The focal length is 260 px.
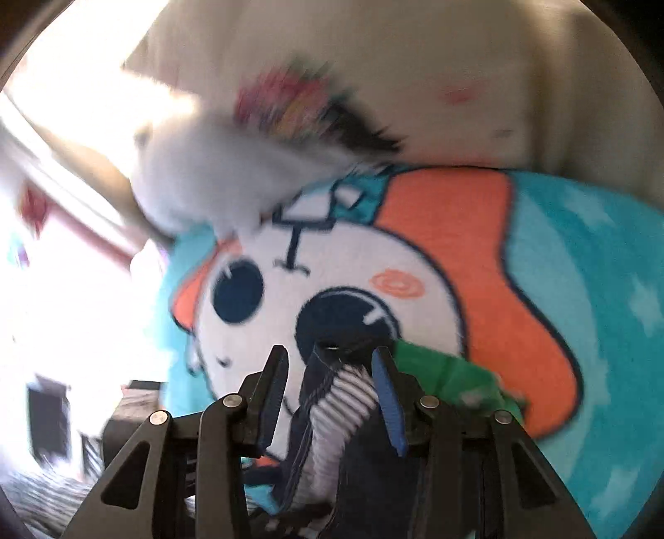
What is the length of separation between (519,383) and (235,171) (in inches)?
13.72

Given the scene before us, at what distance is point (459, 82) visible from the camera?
0.102 meters

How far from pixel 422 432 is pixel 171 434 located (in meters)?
0.078

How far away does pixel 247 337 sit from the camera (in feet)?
0.895

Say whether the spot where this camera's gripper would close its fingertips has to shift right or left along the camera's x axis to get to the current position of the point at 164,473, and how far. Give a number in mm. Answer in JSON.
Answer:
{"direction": "left", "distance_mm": 44}

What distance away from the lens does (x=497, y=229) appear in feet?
0.609

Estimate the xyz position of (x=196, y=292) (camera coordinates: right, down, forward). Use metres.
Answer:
(-0.202, 0.012, 0.353)

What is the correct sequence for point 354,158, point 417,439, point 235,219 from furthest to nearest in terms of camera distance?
point 235,219 → point 354,158 → point 417,439

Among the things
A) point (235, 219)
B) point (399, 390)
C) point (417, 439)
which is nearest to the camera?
point (417, 439)

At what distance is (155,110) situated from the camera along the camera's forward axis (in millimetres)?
240

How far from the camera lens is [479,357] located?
16.4 cm

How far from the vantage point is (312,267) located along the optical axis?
26.6cm

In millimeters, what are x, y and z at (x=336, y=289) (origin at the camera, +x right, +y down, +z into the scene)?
(7, 5, 242)

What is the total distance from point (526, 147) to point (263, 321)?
12.69 inches

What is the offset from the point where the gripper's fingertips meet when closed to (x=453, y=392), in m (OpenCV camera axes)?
(0.085, 0.039, 0.022)

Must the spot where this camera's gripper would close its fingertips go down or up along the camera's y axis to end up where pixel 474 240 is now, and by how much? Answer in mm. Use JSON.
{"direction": "up", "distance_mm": 74}

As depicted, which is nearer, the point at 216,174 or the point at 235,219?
the point at 216,174

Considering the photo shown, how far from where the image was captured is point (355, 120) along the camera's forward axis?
0.160m

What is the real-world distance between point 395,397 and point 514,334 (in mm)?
138

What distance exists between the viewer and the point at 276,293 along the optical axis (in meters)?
0.278

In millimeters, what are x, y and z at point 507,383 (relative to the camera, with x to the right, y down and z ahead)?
(132, 74, 145)

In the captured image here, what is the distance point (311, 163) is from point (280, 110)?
0.106 meters

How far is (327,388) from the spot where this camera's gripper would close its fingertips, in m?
0.044

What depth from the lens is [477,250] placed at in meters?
0.190

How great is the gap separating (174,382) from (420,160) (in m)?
0.425

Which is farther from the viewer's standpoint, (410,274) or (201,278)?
(201,278)
